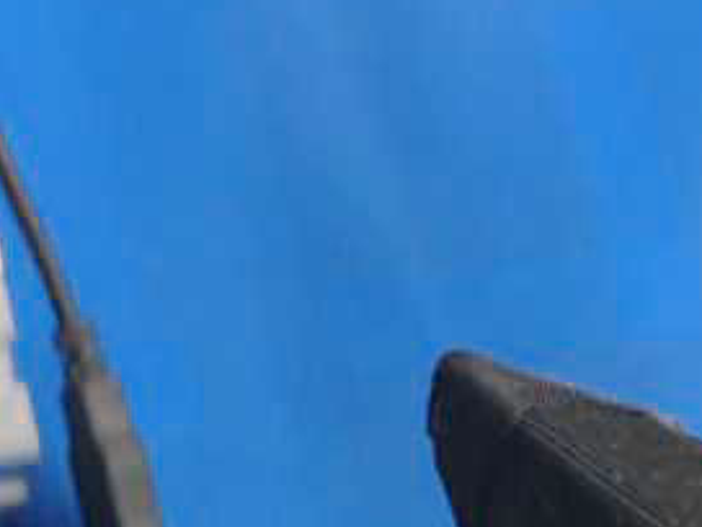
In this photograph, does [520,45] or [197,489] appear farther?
[520,45]

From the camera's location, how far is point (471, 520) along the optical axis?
0.477 ft

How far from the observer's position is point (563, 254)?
31.6 centimetres

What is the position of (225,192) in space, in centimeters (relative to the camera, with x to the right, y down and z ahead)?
(-2.3, -1.3, 30.1)

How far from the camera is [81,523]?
0.264 m

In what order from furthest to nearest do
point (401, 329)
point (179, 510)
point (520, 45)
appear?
point (520, 45), point (401, 329), point (179, 510)

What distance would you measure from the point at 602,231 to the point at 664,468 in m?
0.211

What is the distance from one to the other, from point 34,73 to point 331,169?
58 millimetres

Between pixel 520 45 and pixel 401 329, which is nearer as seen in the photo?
pixel 401 329

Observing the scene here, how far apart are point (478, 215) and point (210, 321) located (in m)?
0.058

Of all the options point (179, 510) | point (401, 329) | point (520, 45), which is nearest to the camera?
point (179, 510)

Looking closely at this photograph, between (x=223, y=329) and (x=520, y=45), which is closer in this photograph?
(x=223, y=329)

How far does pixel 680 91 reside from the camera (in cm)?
34.1

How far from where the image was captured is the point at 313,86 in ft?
1.040

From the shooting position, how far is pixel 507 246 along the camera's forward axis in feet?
1.027

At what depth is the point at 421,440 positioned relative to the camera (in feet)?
0.950

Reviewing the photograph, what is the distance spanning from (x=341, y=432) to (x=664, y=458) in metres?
0.173

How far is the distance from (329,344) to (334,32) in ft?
0.221

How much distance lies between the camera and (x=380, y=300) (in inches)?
11.81

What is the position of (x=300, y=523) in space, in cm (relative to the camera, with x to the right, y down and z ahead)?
(-0.8, 4.4, 27.6)

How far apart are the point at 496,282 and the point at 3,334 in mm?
102

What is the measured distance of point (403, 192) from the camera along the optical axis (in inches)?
12.27

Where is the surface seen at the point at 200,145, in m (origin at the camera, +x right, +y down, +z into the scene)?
(-0.028, -0.022, 0.304)
